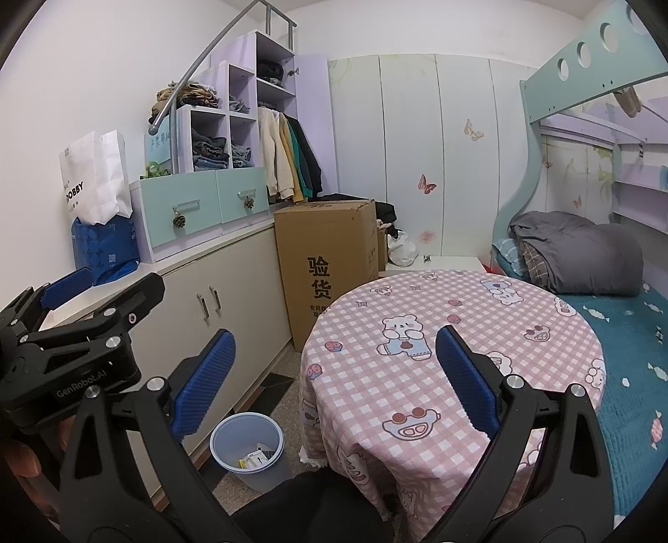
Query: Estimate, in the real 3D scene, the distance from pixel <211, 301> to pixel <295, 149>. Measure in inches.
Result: About 37.4 inches
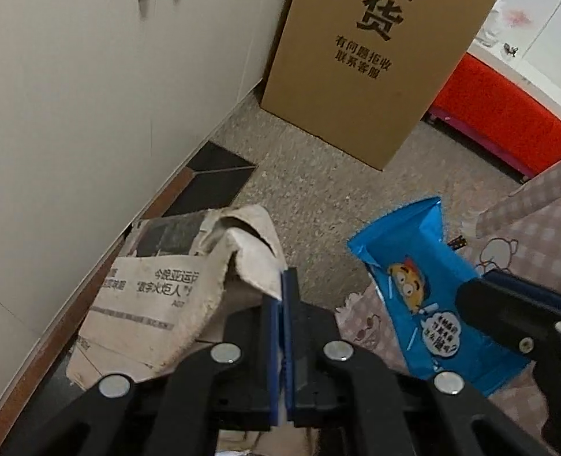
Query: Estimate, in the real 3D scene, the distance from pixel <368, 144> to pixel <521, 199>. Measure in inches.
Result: About 25.5 inches
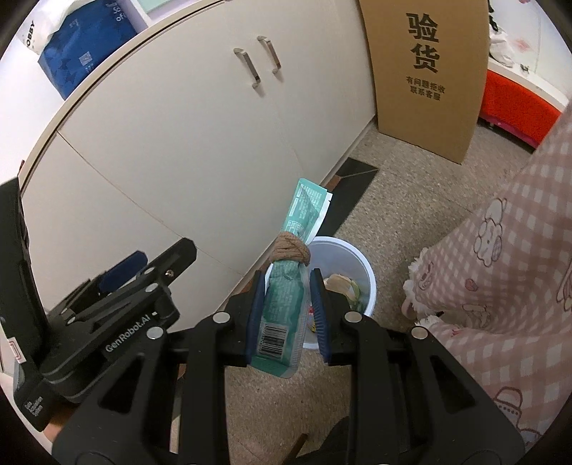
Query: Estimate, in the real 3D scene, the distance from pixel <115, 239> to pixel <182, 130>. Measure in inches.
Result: About 9.8 inches
